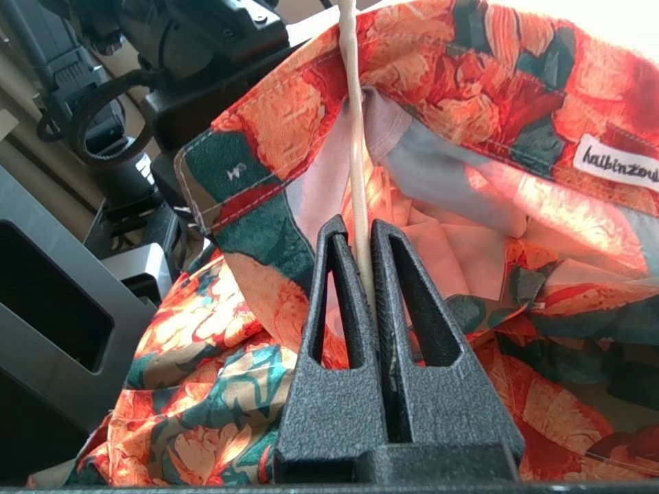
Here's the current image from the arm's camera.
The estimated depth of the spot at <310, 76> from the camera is 0.143 metres.
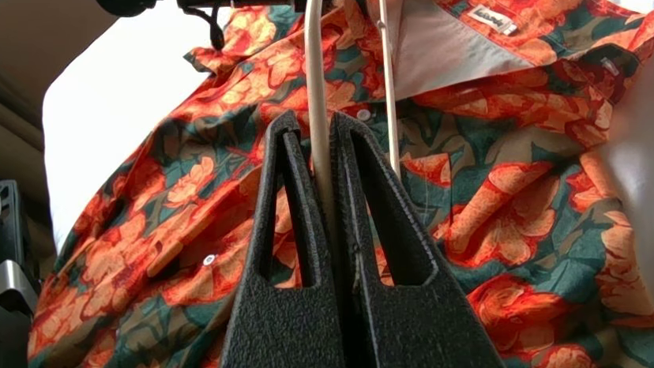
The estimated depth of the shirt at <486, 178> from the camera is 0.362 metres.
